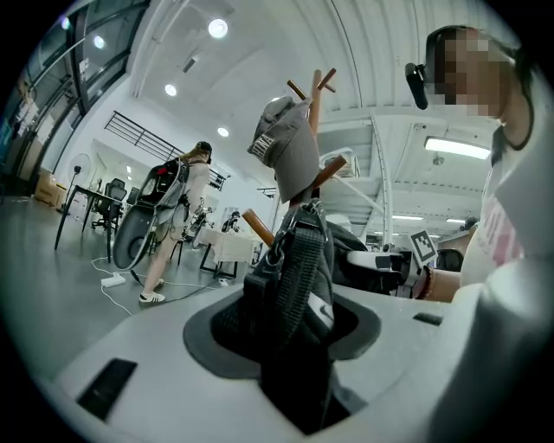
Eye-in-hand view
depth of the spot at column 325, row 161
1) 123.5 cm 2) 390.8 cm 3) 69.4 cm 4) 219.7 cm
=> 3
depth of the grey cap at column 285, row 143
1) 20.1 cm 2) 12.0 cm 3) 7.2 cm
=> 1
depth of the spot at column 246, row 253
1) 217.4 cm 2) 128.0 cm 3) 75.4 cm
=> 1
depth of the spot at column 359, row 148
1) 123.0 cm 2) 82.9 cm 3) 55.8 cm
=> 2
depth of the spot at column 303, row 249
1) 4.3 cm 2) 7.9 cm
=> 2
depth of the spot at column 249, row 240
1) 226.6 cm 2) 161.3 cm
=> 1
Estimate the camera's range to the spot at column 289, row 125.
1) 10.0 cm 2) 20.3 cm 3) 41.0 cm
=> 2
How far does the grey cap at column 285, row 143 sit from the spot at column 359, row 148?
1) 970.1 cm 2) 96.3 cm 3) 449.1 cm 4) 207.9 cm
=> 2
